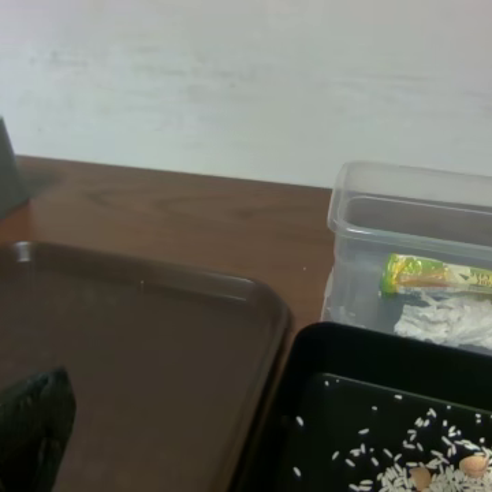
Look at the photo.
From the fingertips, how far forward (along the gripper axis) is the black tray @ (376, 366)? Roughly 6.9 inches
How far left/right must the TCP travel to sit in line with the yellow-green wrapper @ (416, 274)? Right by 4.2 inches
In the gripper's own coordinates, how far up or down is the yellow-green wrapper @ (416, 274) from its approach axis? Down by 4.2 inches
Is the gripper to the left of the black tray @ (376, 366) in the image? Yes
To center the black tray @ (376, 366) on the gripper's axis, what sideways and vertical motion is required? Right by 2.5 inches; down by 5.3 inches
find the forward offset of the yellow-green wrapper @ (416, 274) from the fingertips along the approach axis Roughly 10.1 inches
